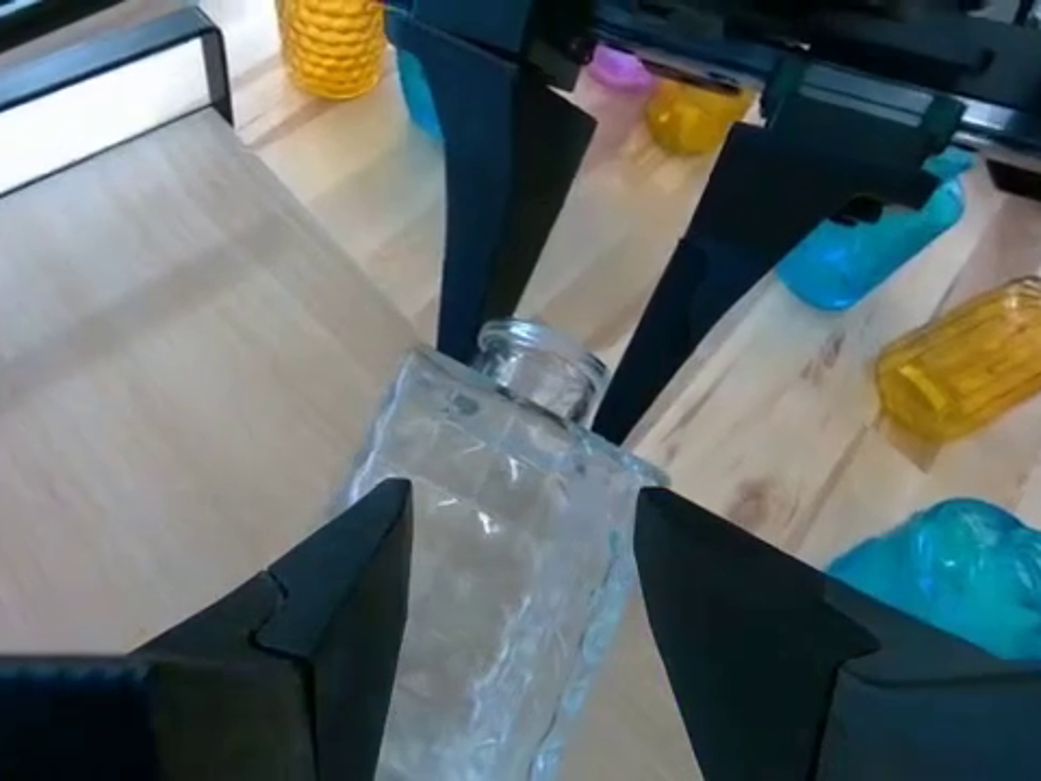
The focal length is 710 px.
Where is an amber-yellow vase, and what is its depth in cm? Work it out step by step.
Pixel: (328, 44)
Endpoints: (283, 49), (384, 49)
Apparent size = 384 - 283 = 101 px
True size ≈ 5.9 cm
Depth = focal length · true size / apparent size = 710 · 5.9 / 101 = 41.5 cm
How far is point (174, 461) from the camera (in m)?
0.164
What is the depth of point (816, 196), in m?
0.103
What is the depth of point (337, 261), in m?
0.194
